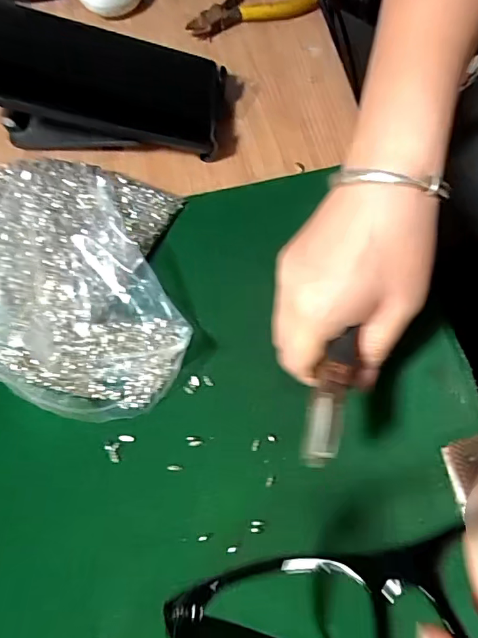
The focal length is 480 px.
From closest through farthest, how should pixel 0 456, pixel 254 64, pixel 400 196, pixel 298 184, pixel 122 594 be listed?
1. pixel 400 196
2. pixel 122 594
3. pixel 0 456
4. pixel 298 184
5. pixel 254 64

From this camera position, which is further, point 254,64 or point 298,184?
point 254,64

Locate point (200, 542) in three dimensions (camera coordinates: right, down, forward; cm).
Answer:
(-2.1, 12.2, 26.1)

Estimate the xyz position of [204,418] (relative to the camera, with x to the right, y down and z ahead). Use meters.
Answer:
(-0.020, 0.059, 0.286)

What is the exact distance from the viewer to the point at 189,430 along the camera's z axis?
0.284 metres

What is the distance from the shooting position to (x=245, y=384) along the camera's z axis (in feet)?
0.959

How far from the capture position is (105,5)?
39.4 cm

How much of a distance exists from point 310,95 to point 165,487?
0.295m

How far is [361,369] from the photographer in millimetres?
242

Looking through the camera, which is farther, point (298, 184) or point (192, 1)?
point (192, 1)

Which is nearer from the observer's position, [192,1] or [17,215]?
[17,215]

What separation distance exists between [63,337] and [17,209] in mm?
84

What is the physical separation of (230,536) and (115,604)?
71 millimetres

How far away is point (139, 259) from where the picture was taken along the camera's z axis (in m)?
0.309

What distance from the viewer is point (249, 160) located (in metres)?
0.352

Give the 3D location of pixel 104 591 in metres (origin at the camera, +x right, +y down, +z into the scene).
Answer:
(-0.072, 0.148, 0.261)

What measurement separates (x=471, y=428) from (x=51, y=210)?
0.284 metres

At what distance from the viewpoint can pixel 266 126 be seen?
0.360 meters

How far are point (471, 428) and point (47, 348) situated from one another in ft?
0.838

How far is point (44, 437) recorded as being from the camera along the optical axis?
0.288 meters

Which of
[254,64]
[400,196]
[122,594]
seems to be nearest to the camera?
[400,196]

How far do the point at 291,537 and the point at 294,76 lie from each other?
32.7cm

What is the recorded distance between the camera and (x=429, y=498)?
0.860 feet
